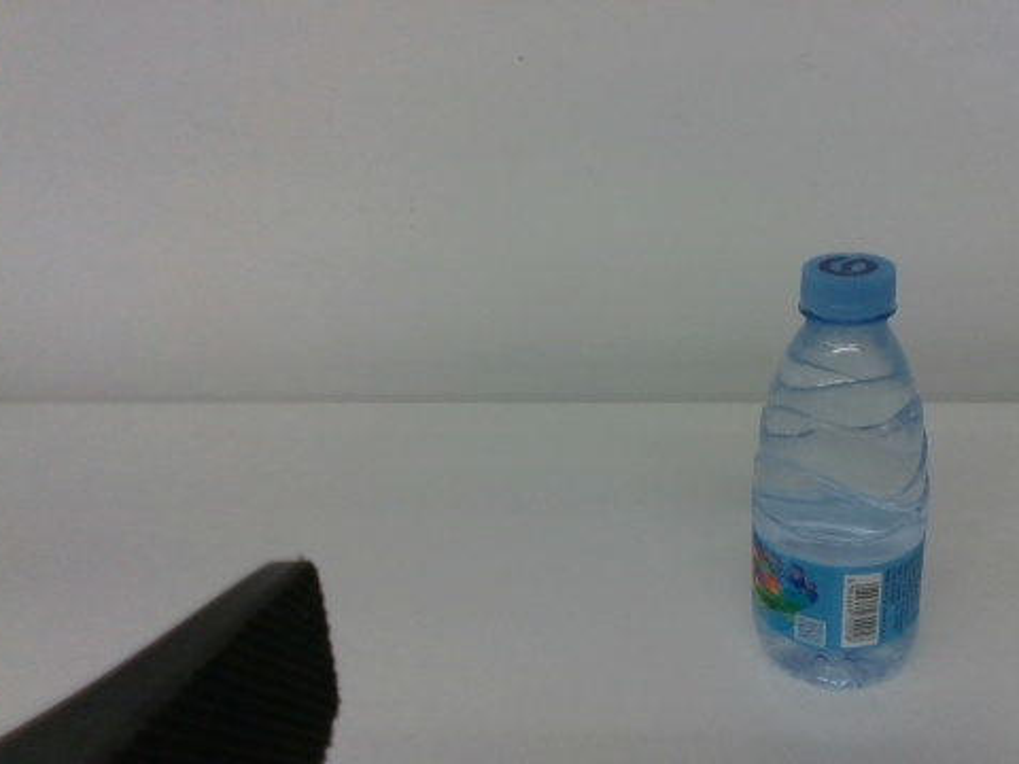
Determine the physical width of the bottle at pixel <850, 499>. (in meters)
That'd be about 0.062 m.
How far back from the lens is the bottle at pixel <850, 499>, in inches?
Around 13.3 in.
